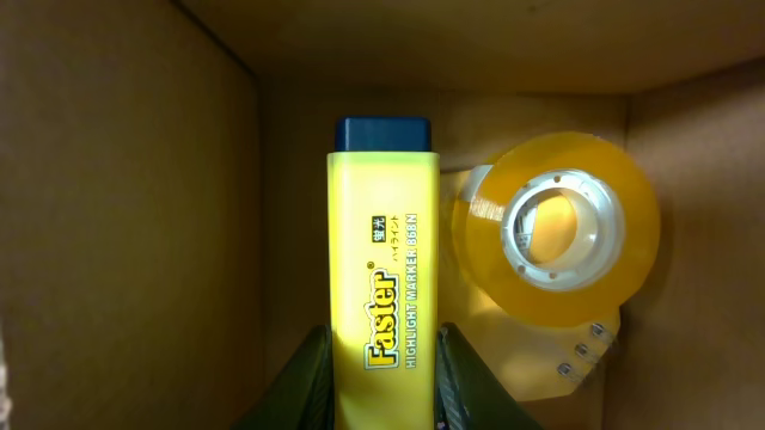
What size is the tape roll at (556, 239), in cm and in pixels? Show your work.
Physical size ≈ 5.3 cm
Edges: (489, 293), (634, 165)
Size in the image = √((634 - 489)² + (293 - 165)²) = 193 px
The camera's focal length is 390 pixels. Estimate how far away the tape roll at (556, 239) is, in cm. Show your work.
Depth = focal length · physical size / size in the image = 390 · 5.3 / 193 = 10.7 cm
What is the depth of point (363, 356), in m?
0.08
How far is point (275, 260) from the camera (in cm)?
13.3
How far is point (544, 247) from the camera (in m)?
0.11
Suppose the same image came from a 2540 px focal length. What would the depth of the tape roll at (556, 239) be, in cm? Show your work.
Depth = focal length · physical size / size in the image = 2540 · 5.3 / 193 = 69.8 cm
